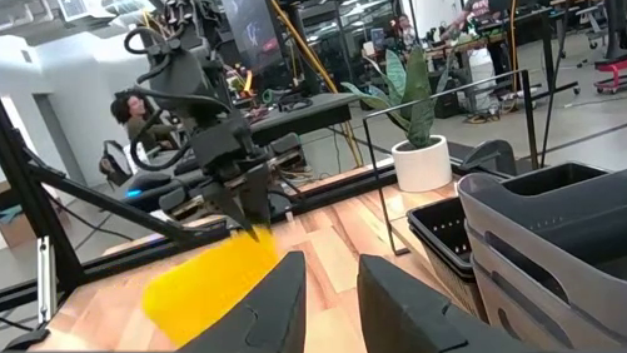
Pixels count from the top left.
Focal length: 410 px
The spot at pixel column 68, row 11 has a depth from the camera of 3.91 m.
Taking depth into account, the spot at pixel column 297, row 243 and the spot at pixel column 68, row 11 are 4.37 m apart.
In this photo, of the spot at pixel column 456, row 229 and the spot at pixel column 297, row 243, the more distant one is the spot at pixel column 297, row 243.
